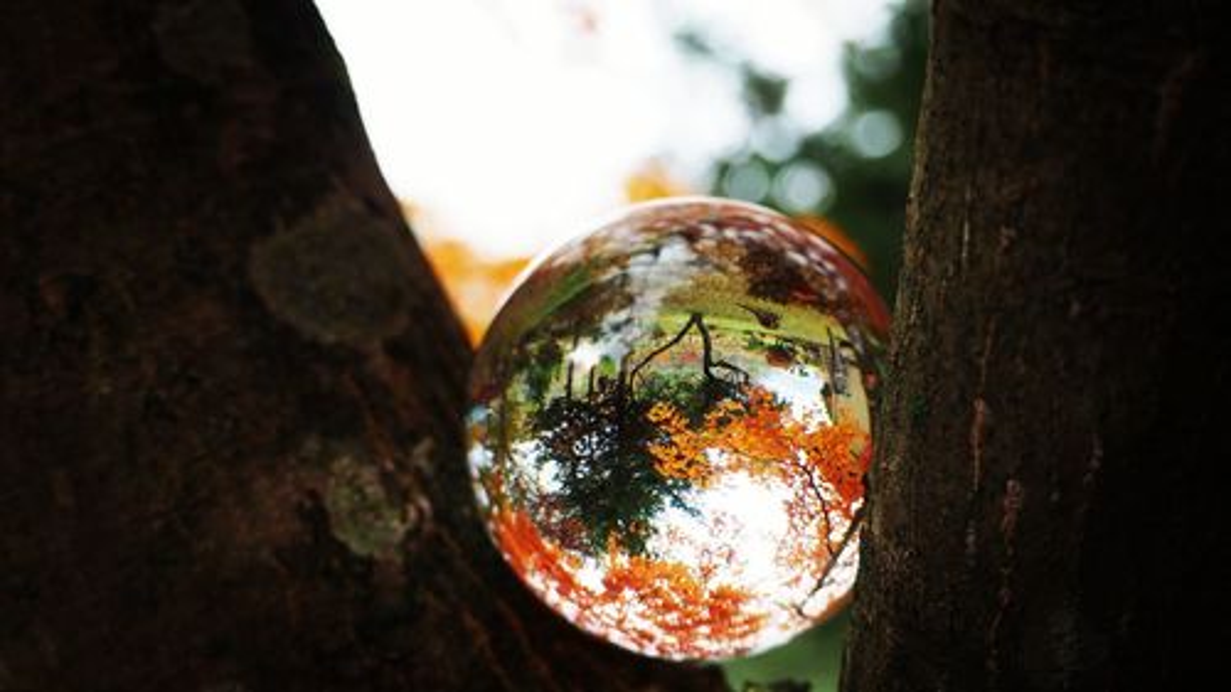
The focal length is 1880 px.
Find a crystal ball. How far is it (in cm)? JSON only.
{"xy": [680, 429], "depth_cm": 32.2}
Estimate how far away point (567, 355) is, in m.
0.329
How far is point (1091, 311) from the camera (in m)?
0.272
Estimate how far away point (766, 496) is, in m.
0.323
